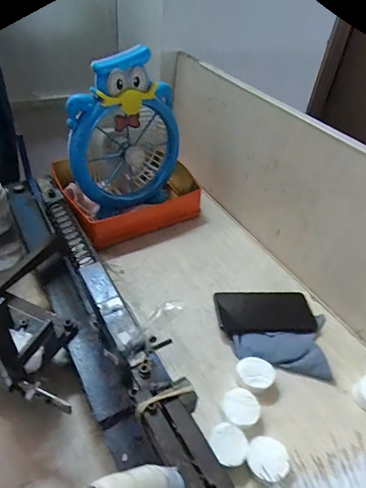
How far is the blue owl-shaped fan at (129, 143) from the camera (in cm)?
70.4
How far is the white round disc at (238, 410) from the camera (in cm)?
47.1
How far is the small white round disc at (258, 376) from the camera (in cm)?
50.8
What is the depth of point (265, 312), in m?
0.588
